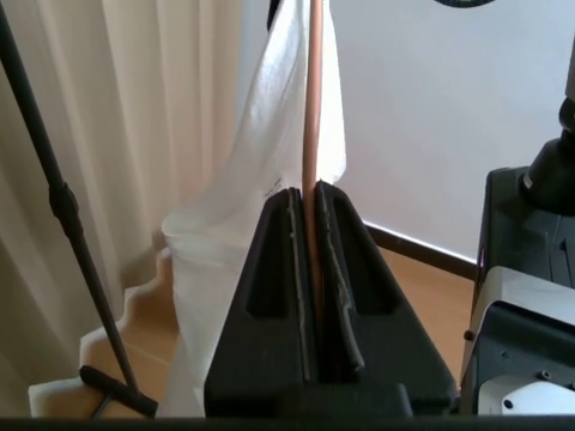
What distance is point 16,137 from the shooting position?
65.2 centimetres

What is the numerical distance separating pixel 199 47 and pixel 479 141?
35.97 inches

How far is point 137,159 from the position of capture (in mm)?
999

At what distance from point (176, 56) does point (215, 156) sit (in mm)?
526

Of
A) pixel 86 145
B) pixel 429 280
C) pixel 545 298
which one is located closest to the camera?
pixel 545 298

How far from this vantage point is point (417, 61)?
1.181 meters

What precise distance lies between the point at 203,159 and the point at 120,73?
23.61 inches

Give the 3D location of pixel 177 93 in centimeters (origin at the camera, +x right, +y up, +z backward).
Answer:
(-30.7, 34.0, -107.1)

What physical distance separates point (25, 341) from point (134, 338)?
0.344 metres

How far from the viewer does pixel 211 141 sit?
140.3cm

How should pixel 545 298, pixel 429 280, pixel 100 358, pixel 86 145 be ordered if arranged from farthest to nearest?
pixel 429 280, pixel 100 358, pixel 86 145, pixel 545 298

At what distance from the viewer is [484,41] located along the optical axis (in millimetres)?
1083

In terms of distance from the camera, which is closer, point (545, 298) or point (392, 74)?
point (545, 298)

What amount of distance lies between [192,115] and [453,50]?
0.797m

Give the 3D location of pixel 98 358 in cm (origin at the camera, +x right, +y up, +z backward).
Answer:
(-57.0, -43.2, -114.3)

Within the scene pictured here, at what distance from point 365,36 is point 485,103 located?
41.5cm

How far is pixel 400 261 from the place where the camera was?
1.624 meters

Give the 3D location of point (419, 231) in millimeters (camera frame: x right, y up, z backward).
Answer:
(525, -64, -1560)

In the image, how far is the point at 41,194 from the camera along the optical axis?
0.753 metres

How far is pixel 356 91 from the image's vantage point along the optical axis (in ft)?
4.268

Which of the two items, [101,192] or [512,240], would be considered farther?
[101,192]

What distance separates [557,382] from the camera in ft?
1.220

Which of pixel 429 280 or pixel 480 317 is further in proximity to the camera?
pixel 429 280
